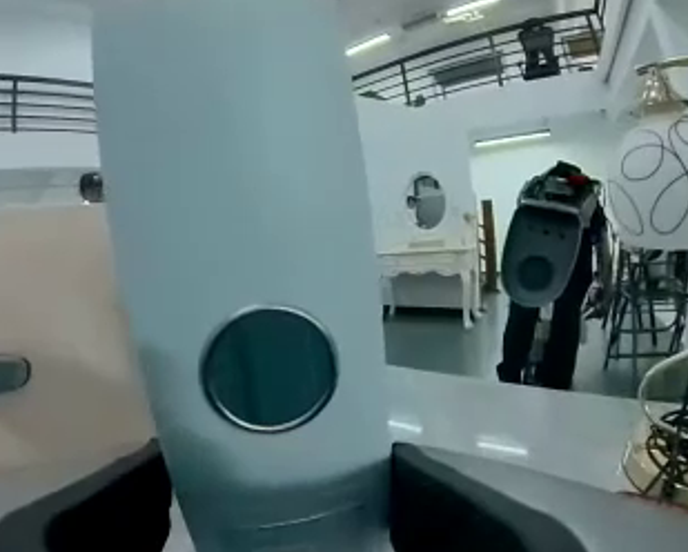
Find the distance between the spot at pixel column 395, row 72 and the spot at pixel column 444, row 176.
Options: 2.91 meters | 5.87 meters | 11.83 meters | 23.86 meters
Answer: 2.91 meters
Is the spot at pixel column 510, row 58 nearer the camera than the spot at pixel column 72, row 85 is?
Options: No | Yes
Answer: No
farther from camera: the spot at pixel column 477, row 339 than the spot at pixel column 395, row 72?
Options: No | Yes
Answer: No
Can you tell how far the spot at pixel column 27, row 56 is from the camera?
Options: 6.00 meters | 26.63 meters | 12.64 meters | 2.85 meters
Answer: 2.85 meters
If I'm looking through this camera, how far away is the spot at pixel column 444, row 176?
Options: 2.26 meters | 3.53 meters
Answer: 3.53 meters
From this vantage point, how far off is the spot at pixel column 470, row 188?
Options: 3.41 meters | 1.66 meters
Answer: 3.41 meters
